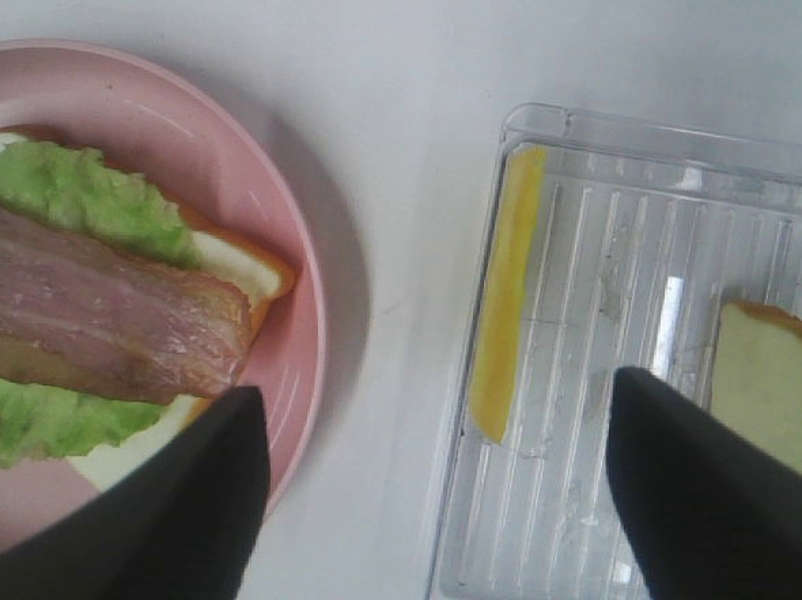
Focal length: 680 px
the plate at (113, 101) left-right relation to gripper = Left.
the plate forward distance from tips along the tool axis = 6 in.
